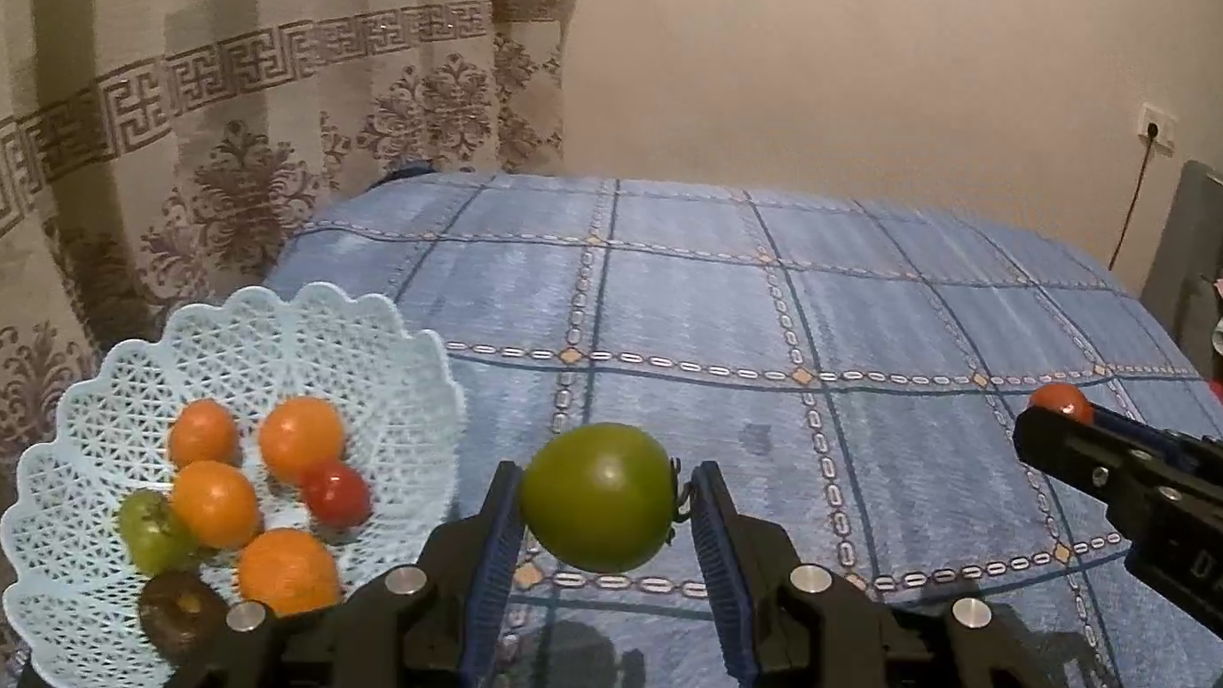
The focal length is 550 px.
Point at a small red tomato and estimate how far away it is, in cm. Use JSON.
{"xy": [335, 494], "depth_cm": 18.4}
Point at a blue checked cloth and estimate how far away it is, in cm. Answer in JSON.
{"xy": [854, 358], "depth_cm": 30.3}
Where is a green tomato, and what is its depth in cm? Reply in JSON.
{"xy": [597, 494], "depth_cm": 10.7}
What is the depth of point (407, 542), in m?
0.167
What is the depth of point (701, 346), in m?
0.306
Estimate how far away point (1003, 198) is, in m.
1.009
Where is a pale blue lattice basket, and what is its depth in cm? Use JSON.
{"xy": [256, 350], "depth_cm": 24.1}
